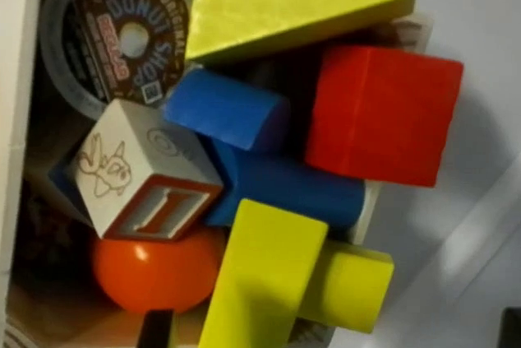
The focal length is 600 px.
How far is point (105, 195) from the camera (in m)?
0.18
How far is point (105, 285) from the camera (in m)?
0.21
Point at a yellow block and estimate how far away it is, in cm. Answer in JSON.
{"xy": [264, 286], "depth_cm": 19.8}
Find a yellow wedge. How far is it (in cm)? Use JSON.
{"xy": [284, 15], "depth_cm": 16.2}
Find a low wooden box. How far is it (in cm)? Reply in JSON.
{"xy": [8, 164], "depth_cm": 16.3}
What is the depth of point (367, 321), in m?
0.22
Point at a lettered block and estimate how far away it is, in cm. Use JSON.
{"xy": [149, 173], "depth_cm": 16.3}
